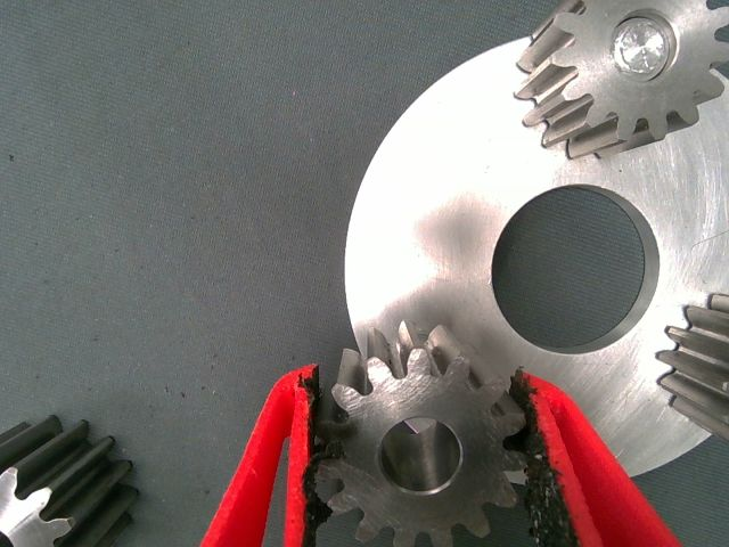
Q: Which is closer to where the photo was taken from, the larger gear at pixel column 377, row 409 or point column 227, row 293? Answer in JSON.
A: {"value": "larger gear at pixel column 377, row 409"}
